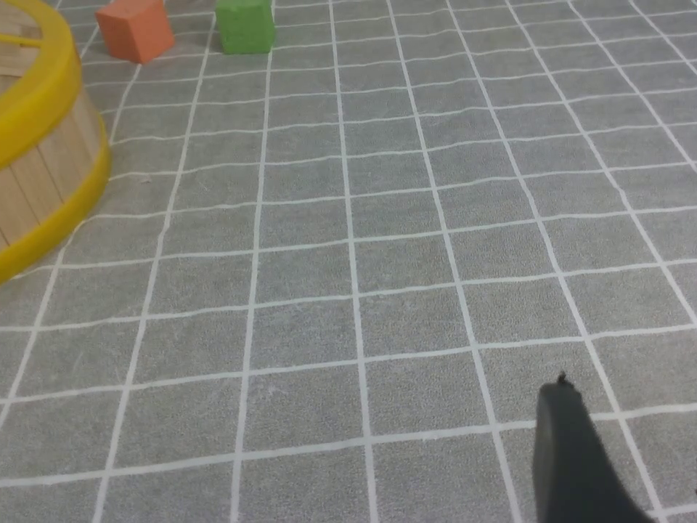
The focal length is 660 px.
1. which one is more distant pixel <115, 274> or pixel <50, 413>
pixel <115, 274>
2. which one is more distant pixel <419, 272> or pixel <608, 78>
pixel <608, 78>
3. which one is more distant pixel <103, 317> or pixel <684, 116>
pixel <684, 116>
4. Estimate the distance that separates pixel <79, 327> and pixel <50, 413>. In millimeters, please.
47
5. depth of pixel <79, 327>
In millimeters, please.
309
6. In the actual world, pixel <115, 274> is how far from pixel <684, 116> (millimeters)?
341
